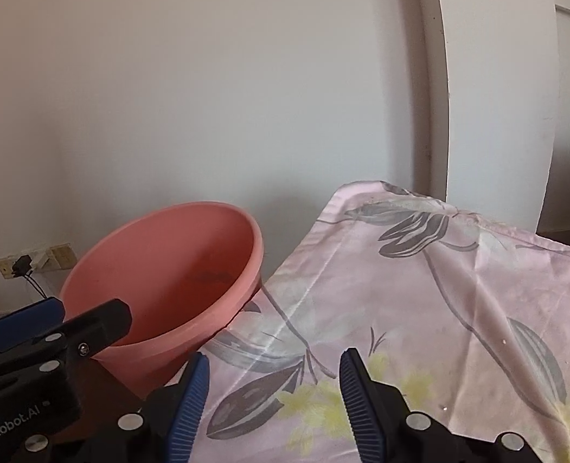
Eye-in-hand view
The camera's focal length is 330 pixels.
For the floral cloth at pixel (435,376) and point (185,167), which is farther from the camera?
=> Point (185,167)
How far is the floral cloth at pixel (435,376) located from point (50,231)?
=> 102.6 centimeters
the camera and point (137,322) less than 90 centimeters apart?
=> Yes
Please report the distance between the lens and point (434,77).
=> 55.9 centimeters
